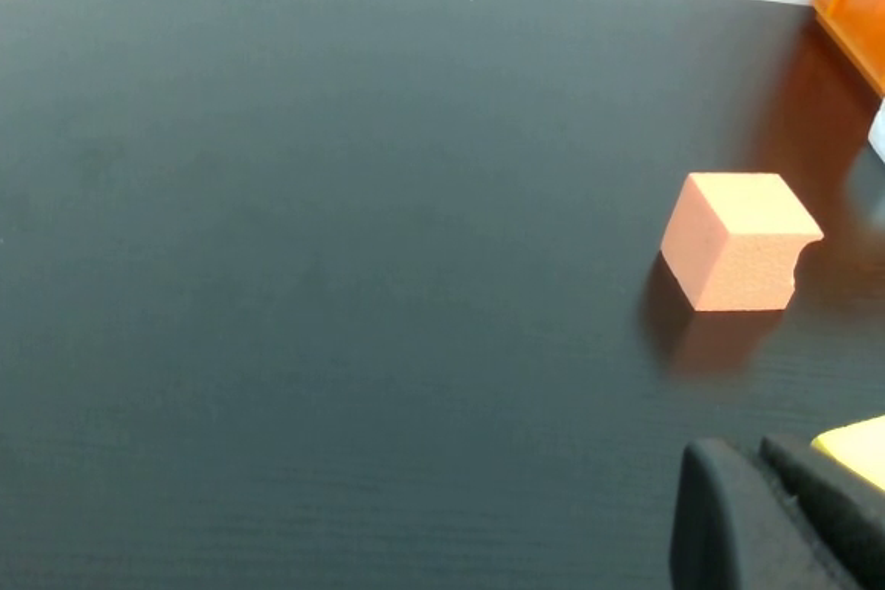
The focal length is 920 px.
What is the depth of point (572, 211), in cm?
38.8
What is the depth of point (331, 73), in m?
0.456
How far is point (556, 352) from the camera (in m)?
0.321
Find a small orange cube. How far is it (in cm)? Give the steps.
Pixel: (740, 229)
Edge pixels: (662, 241), (814, 241)
Apparent size = 814 - 662 = 152 px
Actual size ≈ 5.6 cm
Depth = focal length × actual size / apparent size = 920 × 5.6 / 152 = 33.9 cm
